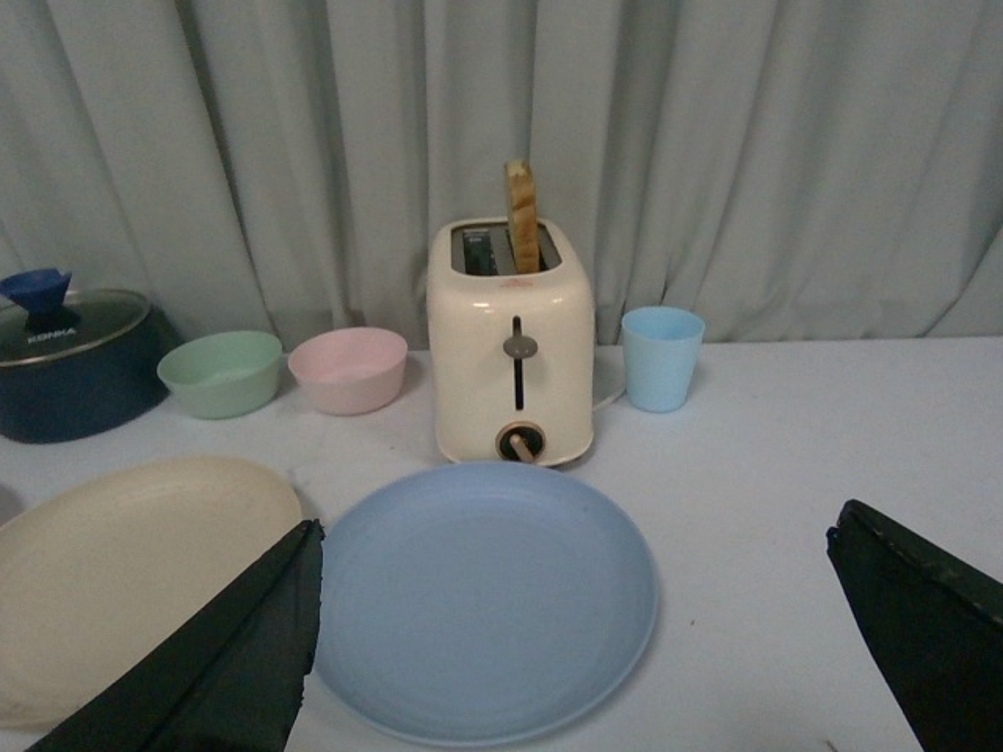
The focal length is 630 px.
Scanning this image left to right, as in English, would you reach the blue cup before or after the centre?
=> After
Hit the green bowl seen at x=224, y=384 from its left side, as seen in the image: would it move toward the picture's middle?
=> Yes
